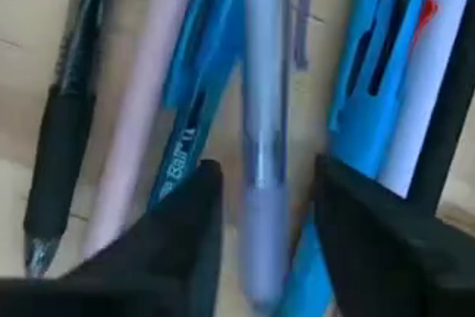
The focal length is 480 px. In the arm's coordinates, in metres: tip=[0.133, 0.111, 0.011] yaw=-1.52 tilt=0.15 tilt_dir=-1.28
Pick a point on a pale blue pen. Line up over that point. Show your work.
Pale blue pen: at (264, 46)
Spot straight below the gripper: (262, 160)
Offset right in the image ≈ -0.001 m
Offset up in the image ≈ 0.028 m
Image right, in the arm's axes = (cos(yaw), sin(yaw)) = (cos(-1.52), sin(-1.52)) = (0.051, -0.999)
Image up, in the arm's axes = (-sin(yaw), cos(yaw)) = (0.999, 0.051)
Move = offset right × image right + offset up × image up = -0.001 × (0.051, -0.999) + 0.028 × (0.999, 0.051) = (0.028, 0.002) m
Target = tip + move = (0.133, 0.111) + (0.028, 0.002) = (0.161, 0.113) m
Distance to move = √(0.028² + 0.002²) = 0.028 m
Already lined up (within 0.02 m)? 0.028 ≥ 0.02, so no
